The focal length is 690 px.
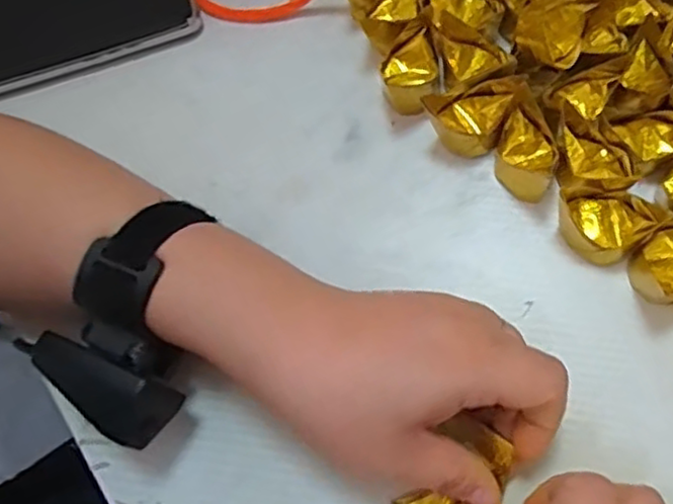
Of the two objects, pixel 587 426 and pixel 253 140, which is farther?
pixel 253 140

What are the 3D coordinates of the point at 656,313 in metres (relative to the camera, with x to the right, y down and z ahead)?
(0.170, 0.033, 0.349)

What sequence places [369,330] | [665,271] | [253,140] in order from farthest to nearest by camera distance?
1. [253,140]
2. [665,271]
3. [369,330]

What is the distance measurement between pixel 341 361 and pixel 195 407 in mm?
118

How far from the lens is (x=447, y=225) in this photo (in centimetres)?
38.4

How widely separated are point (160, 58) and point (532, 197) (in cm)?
25.2

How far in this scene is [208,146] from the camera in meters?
0.422

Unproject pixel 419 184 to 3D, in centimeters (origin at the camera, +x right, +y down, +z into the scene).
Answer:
(4.9, -3.9, 39.5)

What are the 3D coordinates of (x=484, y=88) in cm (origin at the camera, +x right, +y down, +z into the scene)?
(8.5, -9.4, 38.2)

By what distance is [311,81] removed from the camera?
42.9cm

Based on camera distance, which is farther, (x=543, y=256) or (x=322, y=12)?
(x=322, y=12)

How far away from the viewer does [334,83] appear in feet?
1.394

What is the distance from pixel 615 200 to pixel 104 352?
26.8cm

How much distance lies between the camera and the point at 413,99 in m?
0.410

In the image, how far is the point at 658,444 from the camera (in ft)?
1.094

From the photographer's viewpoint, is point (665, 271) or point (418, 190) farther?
point (418, 190)

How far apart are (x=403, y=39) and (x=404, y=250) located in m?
0.126

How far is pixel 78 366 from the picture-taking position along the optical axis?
0.349 m

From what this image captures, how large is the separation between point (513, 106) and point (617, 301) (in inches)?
4.76

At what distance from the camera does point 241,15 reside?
45.0 centimetres

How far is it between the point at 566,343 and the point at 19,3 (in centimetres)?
39.8

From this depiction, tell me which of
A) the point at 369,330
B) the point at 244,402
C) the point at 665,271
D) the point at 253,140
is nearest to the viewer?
the point at 369,330

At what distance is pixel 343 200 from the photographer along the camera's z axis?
39.9 centimetres
